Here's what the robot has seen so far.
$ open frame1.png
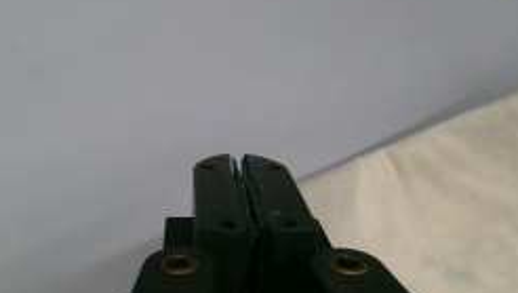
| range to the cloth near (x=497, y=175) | 0.24 meters. |
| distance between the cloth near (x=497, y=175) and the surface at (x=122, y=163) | 0.18 meters. |
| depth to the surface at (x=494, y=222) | 0.24 meters. |
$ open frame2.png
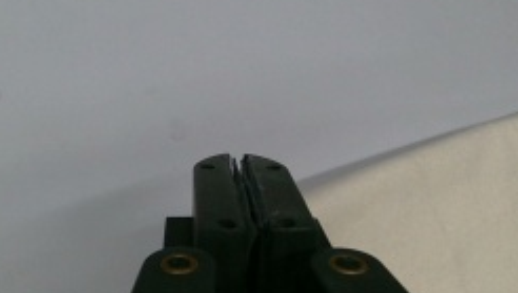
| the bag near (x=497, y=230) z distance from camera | 0.17 meters. |
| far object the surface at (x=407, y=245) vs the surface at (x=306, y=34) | The surface at (x=306, y=34). |
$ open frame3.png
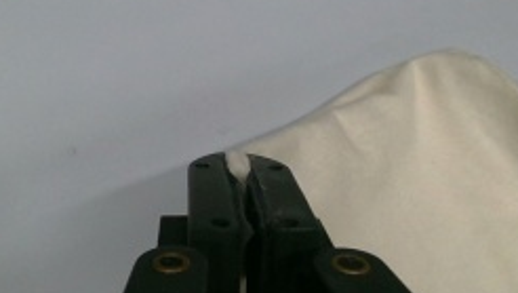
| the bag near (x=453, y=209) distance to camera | 0.16 meters. |
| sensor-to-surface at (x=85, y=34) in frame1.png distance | 0.24 meters. |
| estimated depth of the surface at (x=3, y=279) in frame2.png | 0.12 meters. |
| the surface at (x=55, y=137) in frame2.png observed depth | 0.15 meters. |
